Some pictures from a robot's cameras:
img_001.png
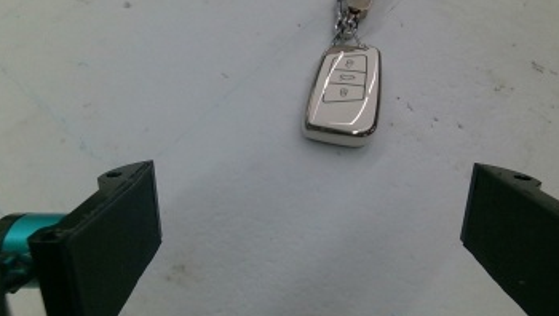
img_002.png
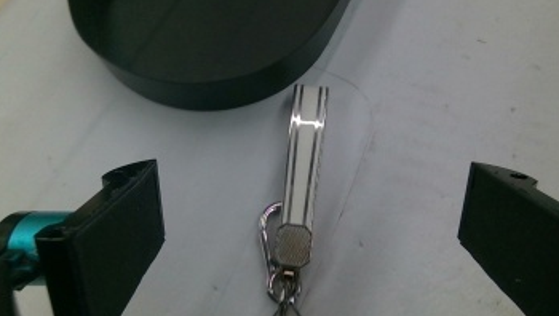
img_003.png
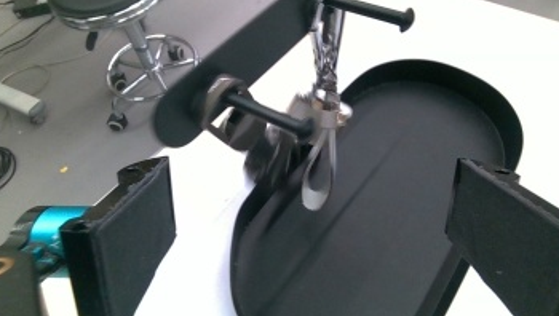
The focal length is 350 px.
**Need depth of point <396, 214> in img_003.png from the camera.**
~283 mm

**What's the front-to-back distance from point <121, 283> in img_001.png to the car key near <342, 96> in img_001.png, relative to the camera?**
~118 mm

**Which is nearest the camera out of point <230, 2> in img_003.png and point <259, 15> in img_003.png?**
point <259, 15> in img_003.png

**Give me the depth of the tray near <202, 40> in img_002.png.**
~202 mm

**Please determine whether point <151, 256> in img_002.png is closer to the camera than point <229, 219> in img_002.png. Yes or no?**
yes

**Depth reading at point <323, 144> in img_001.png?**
~199 mm

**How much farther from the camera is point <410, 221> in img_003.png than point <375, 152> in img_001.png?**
83 mm

